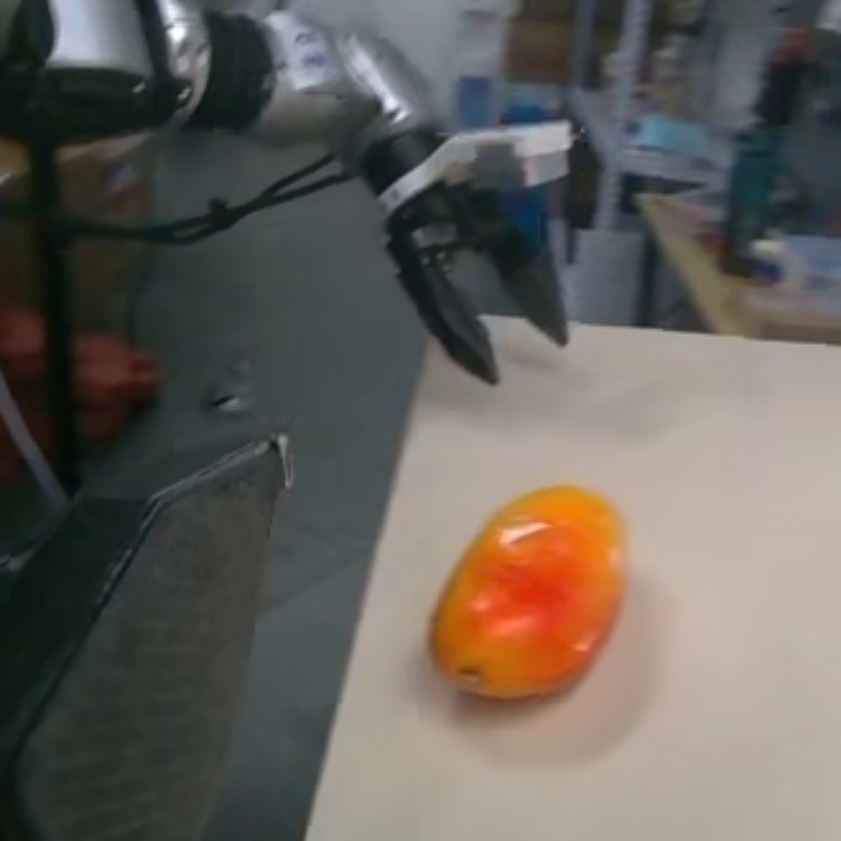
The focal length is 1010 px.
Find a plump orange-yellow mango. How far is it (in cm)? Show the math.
Location: (526, 610)
Endpoints: (461, 556), (609, 630)
Apparent size = √((609 − 461)² + (630 − 556)²) = 165 px
Real size ≈ 5.4 cm
Depth = focal length × real size ÷ apparent size = 1010 × 5.4 ÷ 165 = 33.1 cm
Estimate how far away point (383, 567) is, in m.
0.41
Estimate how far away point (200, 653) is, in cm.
7.6
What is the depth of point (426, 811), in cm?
29.9
